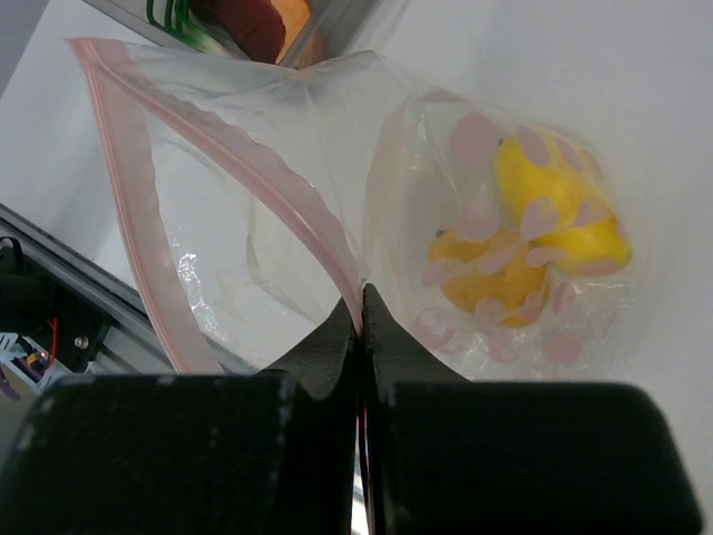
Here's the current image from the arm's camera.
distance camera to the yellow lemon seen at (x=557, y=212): 31 cm
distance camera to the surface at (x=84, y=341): 46 cm
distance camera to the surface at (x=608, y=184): 34 cm
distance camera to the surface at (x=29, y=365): 48 cm
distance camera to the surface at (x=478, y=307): 32 cm
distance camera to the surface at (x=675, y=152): 33 cm
